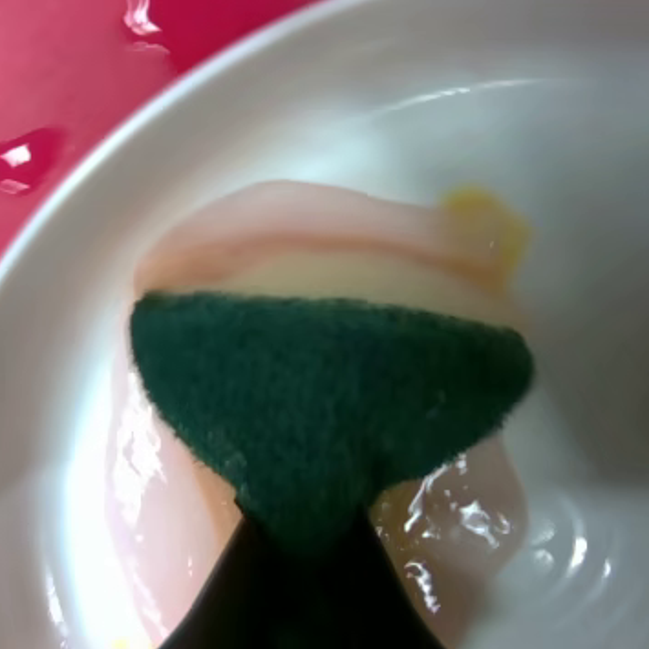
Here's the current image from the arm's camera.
Question: Do you know how wide the green sponge at x=322, y=395 is? Tell me briefly.
Answer: Approximately 1.3 inches.

Question: Measure longest side of the green sponge at x=322, y=395. Tell me briefly.
Answer: I make the green sponge at x=322, y=395 about 1.8 inches.

Question: Say the depth of the green sponge at x=322, y=395. Tell me briefly.
Answer: Roughly 3.0 inches.

